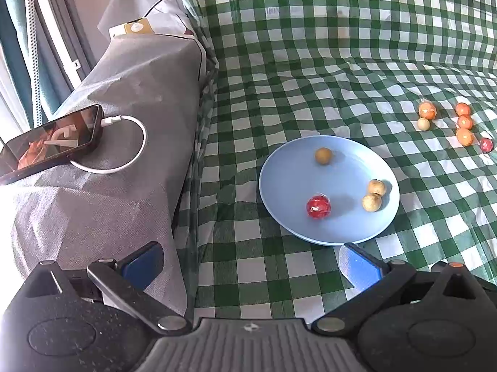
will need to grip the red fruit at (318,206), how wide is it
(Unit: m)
That'd be about 0.031 meters.
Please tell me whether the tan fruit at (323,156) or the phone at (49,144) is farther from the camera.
It's the tan fruit.
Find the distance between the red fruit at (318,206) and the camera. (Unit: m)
That's 0.330 meters.
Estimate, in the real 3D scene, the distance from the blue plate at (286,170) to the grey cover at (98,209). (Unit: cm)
About 26.7 centimeters apart.
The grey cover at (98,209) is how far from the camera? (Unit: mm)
I'd estimate 211 millimeters.
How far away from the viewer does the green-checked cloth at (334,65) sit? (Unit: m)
About 0.610 meters.
